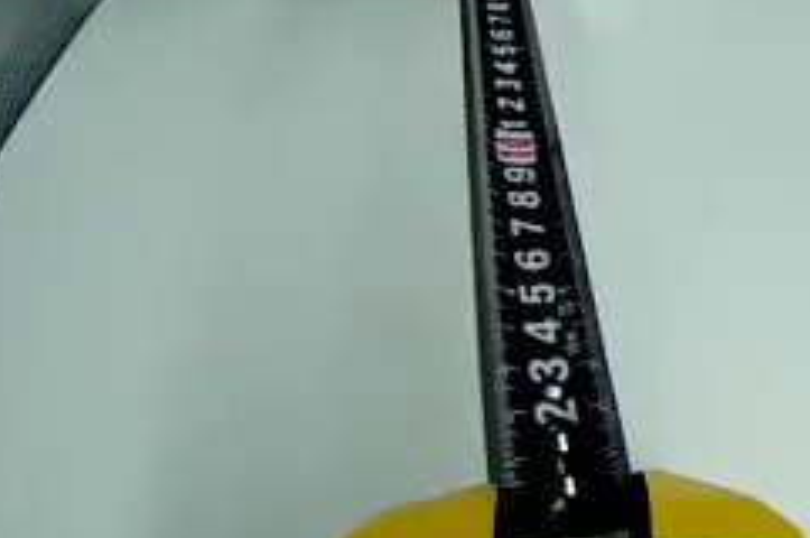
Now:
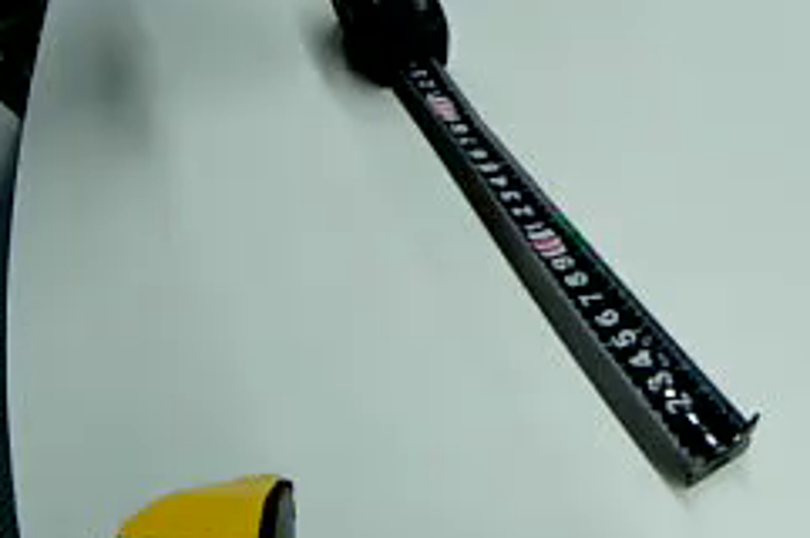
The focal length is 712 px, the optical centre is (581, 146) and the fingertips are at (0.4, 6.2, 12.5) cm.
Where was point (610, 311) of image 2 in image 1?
[542, 252]
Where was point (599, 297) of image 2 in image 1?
[540, 230]
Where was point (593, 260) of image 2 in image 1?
[558, 184]
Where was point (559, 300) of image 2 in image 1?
[485, 215]
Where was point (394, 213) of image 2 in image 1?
[410, 101]
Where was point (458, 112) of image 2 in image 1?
out of view
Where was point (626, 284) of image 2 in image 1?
[585, 224]
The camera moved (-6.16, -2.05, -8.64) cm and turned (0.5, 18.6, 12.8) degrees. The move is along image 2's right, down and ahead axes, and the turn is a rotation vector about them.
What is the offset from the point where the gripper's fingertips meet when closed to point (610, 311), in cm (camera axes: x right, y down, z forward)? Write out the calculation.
In image 1: (542, 252)
Lens distortion: small
With the camera's turn undone = (542, 252) rotated by (-0.5, -18.6, -12.8) degrees = (327, 299)
Shift in x = 327 - 610 = -283 px
Pixels from centre = 327 - 581 = -254 px
Depth = (focal length · move right - pixels from centre · move ahead) / shift = (712 · (-6.16) - (-254) · (-8.64)) / (-283) = (-4385.92 - 2194.56) / (-283) = -6580.48 / (-283) = 23.3 cm
Right of the camera = (x - centre x) · depth / focal length = (610 - 581) · 23.3 / 712 = 0.9 cm
Down from the camera = (y - centre y) · depth / focal length = (311 - 146) · 23.3 / 712 = 5.4 cm
Offset = (right, down, depth) - fingertips = (0.9, 5.4, 23.3) - (0.4, 6.2, 12.5) = (0.5, -0.8, 10.8) cm
Between the fingers? no
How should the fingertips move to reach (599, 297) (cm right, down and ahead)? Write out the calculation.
In image 1: (540, 230)
Lens distortion: small
With the camera's turn undone = (540, 230) rotated by (-0.5, -18.6, -12.8) degrees = (319, 277)
Shift in x = 319 - 599 = -280 px
Pixels from centre = 319 - 581 = -262 px
Depth = (focal length · move right - pixels from centre · move ahead) / shift = (712 · (-6.16) - (-262) · (-8.64)) / (-280) = (-4385.92 - 2263.68) / (-280) = -6649.6 / (-280) = 23.7 cm
Right of the camera = (x - centre x) · depth / focal length = (599 - 581) · 23.7 / 712 = 0.6 cm
Down from the camera = (y - centre y) · depth / focal length = (297 - 146) · 23.7 / 712 = 5.0 cm
Offset = (right, down, depth) - fingertips = (0.6, 5.0, 23.7) - (0.4, 6.2, 12.5) = (0.2, -1.2, 11.2) cm
Between the fingers? no
